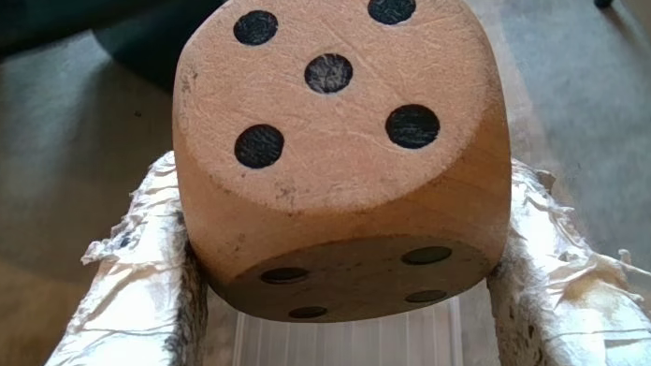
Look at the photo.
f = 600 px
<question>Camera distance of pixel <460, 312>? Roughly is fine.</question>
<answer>76 centimeters</answer>
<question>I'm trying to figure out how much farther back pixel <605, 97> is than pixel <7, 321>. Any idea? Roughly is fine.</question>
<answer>22 centimeters</answer>
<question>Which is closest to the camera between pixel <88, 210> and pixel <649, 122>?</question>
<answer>pixel <88, 210></answer>
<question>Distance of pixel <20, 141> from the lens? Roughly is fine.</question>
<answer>86 centimeters</answer>
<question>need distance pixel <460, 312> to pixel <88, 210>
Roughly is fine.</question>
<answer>51 centimeters</answer>
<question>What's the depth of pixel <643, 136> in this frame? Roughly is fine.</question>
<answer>92 centimeters</answer>
